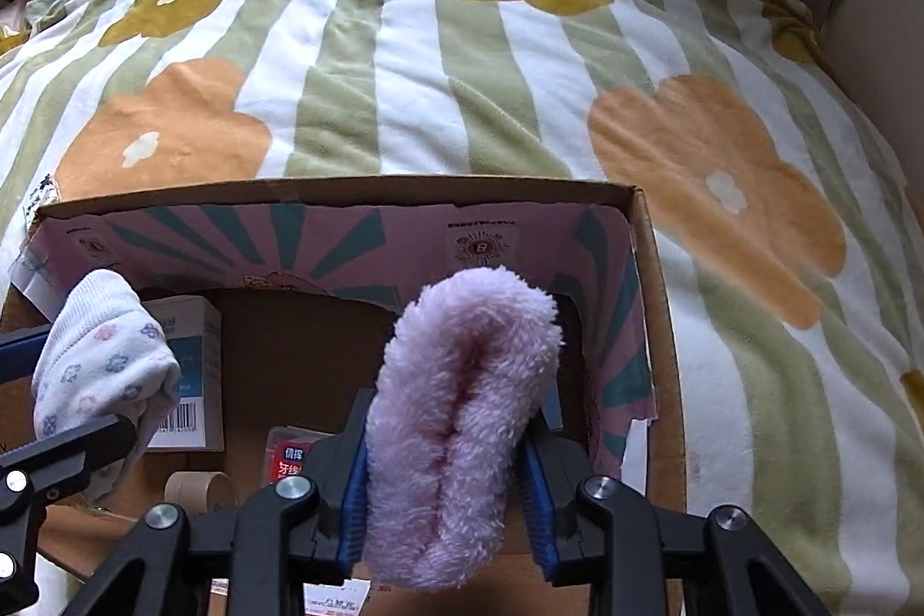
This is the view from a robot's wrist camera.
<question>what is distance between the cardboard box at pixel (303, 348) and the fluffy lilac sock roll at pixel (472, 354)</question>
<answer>6.5 inches</answer>
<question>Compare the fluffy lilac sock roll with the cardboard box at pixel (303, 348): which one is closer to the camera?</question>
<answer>It's the fluffy lilac sock roll.</answer>
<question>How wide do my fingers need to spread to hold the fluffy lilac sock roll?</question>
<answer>Just about 1.3 inches.</answer>
